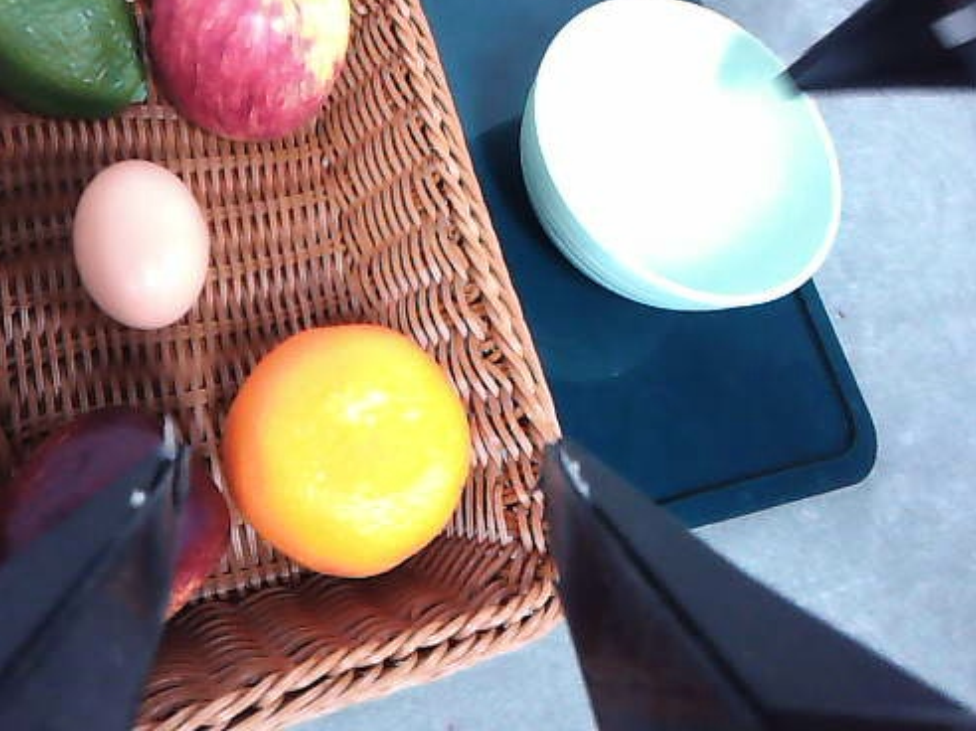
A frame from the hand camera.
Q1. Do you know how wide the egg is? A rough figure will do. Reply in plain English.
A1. It's about 4 cm across.

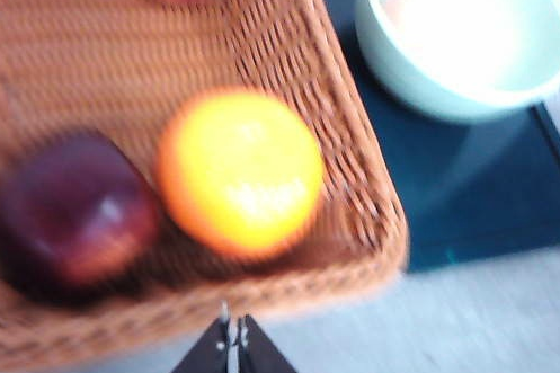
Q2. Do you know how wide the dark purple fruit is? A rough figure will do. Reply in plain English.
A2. It's about 6 cm across.

